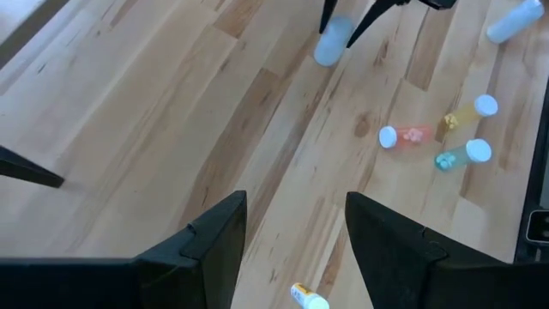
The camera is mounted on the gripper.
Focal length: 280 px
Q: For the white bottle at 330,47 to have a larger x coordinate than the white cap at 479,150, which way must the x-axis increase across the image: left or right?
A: Left
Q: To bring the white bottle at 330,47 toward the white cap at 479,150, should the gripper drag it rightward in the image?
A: Yes
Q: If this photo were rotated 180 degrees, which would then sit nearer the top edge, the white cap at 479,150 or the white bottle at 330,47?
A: The white cap
